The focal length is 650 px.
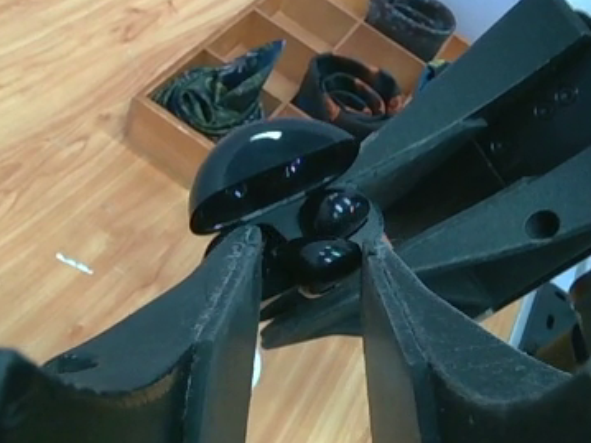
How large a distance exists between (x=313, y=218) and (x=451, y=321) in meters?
0.067

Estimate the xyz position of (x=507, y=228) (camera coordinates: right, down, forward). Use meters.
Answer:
(0.058, 0.002, 0.175)

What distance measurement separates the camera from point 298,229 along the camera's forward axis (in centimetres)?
15.9

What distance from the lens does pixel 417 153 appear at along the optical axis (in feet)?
0.611

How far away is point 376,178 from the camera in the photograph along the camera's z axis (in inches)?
7.28

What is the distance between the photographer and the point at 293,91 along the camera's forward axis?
1.907ft

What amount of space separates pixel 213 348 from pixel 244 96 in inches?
16.03

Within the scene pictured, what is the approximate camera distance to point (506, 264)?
0.197 metres

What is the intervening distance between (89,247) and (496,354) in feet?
1.311

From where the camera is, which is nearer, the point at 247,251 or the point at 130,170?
the point at 247,251

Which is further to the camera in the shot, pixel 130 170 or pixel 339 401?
pixel 130 170

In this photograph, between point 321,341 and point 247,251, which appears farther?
point 321,341

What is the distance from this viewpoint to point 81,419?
1.83 inches

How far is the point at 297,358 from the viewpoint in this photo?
457mm

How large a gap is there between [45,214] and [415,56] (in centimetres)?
38.1

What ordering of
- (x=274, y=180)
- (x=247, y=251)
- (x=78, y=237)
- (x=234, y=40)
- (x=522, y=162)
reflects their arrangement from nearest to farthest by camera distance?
(x=247, y=251) < (x=274, y=180) < (x=522, y=162) < (x=78, y=237) < (x=234, y=40)

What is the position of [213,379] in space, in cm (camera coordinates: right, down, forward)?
(-1.1, 2.1, 8.8)

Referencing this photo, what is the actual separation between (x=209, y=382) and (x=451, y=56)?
658mm

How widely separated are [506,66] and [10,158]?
383 millimetres

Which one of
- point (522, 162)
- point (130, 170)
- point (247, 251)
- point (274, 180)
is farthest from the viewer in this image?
point (130, 170)

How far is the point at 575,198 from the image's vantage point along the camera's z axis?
0.568 feet

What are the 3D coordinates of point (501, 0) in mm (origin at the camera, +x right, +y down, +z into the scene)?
(218, -233, 659)

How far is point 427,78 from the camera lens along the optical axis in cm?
60.6
